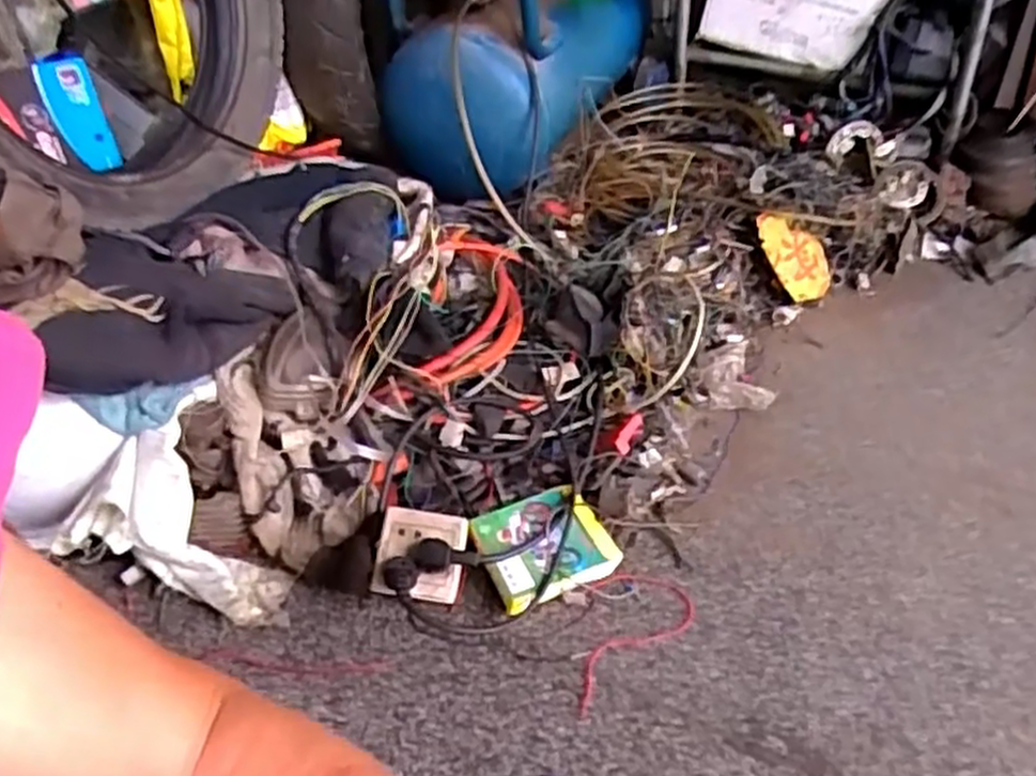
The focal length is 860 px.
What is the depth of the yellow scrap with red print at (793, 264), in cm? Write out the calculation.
Endpoints: (768, 213), (813, 302)
Actual size ~ 14.6 cm
Size in the image = sqrt((813 - 768)**2 + (302 - 213)**2) = 100 px
Distance = focal length * actual size / size in the image = 860 * 14.6 / 100 = 125.6 cm
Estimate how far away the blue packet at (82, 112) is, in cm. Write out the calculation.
Endpoints: (53, 54), (99, 172)
Actual size ~ 16.3 cm
Size in the image = sqrt((99 - 53)**2 + (172 - 54)**2) = 127 px
Distance = focal length * actual size / size in the image = 860 * 16.3 / 127 = 110.4 cm
